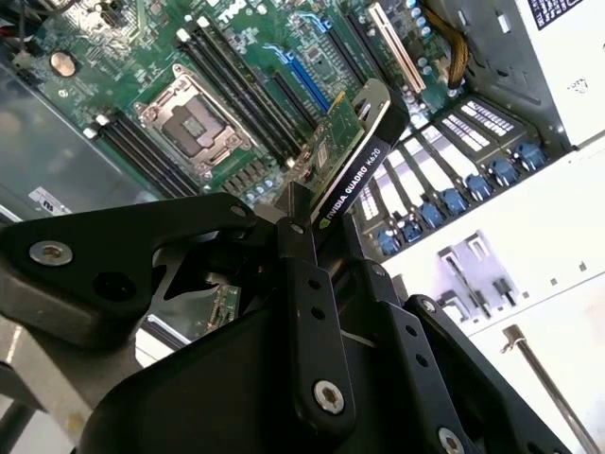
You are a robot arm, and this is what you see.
### Which one's further back, the point at x=380, y=340 or the point at x=44, y=38?
the point at x=44, y=38

### Which of the point at x=539, y=26 and the point at x=227, y=210 is the camera farther from?
the point at x=539, y=26

### If I'm looking through this camera, how far away is the point at x=77, y=20? Roughly is fine.
321 millimeters

### Is the point at x=157, y=52 nearer than 600 millimeters to the camera or not? (yes/no)
yes

